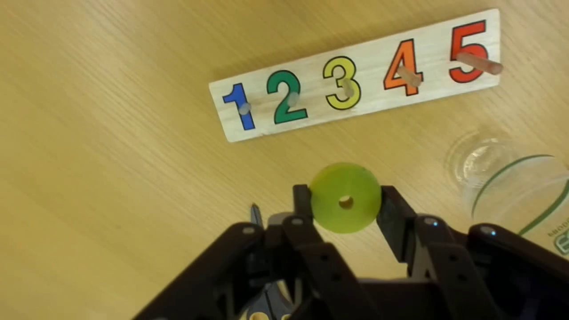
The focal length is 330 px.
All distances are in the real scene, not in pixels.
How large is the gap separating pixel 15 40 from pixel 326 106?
0.898 feet

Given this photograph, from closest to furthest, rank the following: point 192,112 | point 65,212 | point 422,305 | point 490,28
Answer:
point 422,305, point 490,28, point 192,112, point 65,212

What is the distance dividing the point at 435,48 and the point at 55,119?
338 millimetres

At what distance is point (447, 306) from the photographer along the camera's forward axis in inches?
3.07

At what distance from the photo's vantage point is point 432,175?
11.38 inches

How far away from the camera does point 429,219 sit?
12.7 centimetres

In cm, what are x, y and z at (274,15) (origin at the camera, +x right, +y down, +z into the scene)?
(-0.8, -11.2, 24.9)

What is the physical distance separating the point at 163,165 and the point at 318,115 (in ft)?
0.526

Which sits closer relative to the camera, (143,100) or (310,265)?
(310,265)

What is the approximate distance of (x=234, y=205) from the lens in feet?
1.075

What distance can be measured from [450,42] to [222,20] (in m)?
0.170

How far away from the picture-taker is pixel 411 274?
0.128 metres

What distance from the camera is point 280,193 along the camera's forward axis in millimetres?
315

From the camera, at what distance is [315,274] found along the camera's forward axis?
0.293 feet

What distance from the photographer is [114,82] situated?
28.8cm

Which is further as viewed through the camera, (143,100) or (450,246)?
(143,100)

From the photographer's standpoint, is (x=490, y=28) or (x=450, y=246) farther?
(x=490, y=28)

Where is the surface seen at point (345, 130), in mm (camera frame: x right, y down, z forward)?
(51, -28, 281)

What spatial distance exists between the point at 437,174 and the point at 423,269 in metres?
0.205

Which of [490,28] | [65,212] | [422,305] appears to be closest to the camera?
[422,305]

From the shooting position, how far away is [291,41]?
0.256m

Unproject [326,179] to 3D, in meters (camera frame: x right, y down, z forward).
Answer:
(0.020, 0.009, 0.161)

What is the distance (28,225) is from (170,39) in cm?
28.4
